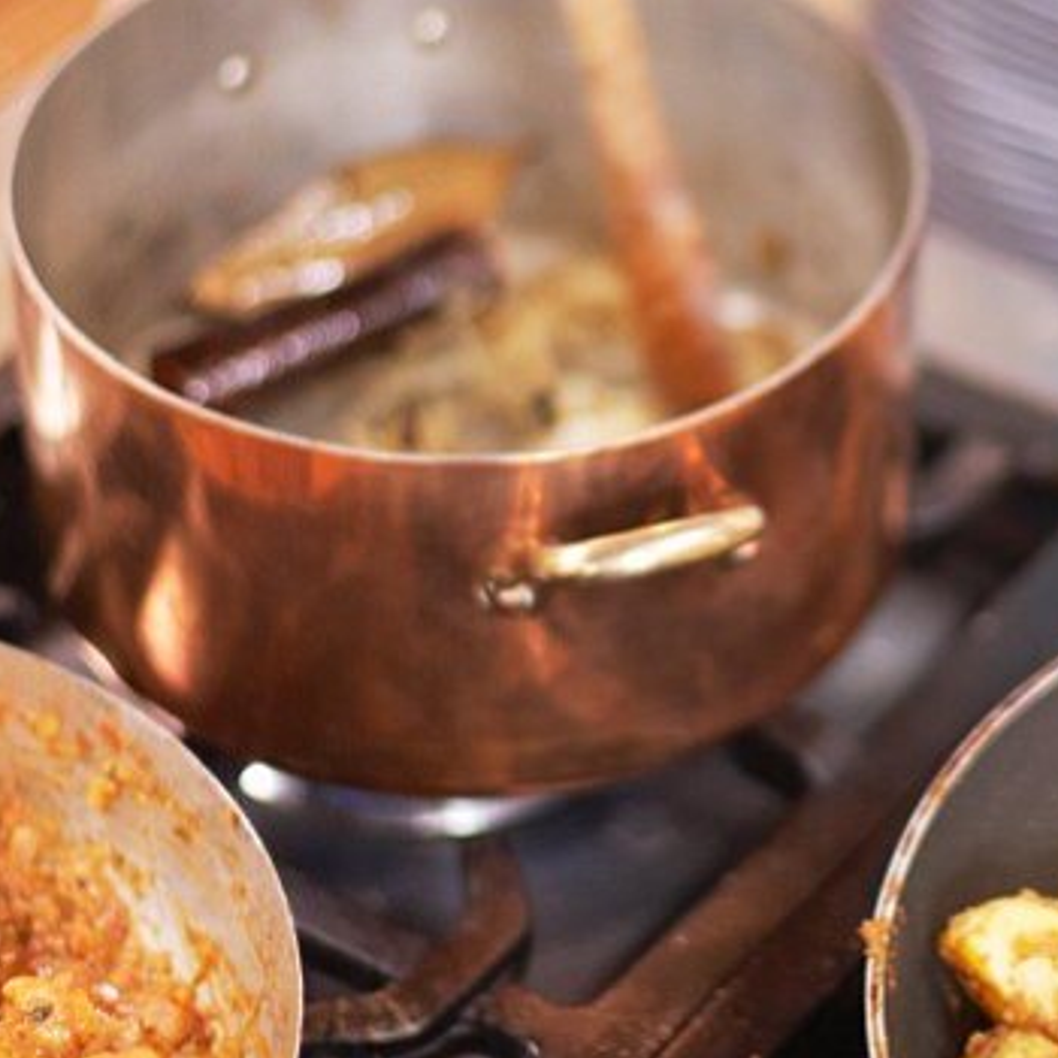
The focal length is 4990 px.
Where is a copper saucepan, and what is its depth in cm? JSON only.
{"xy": [464, 539], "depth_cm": 107.0}
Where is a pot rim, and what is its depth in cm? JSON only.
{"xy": [482, 457], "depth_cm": 105.0}
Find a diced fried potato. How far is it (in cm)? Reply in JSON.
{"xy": [1044, 968], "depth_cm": 107.0}
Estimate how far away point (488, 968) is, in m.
1.12
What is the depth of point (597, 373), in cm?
126.9
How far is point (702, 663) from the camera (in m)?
1.12
